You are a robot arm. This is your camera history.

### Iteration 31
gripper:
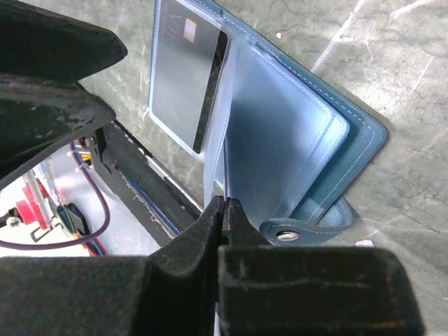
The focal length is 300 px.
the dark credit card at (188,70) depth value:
18 centimeters
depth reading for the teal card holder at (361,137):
12 centimeters
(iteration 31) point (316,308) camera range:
3 centimeters
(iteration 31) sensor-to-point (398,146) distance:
11 centimeters

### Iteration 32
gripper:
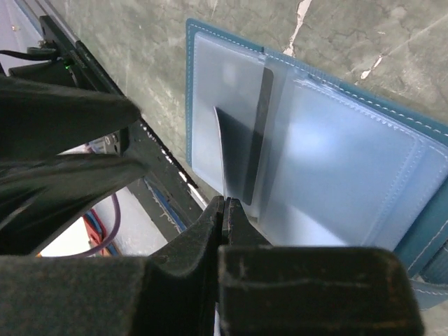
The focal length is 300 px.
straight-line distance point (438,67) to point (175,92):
17 centimeters
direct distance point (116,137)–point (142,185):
6 centimeters
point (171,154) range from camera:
27 centimeters
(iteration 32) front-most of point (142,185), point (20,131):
Point (20,131)
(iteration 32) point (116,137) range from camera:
32 centimeters
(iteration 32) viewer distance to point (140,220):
40 centimeters
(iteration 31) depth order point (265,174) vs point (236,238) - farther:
Point (265,174)
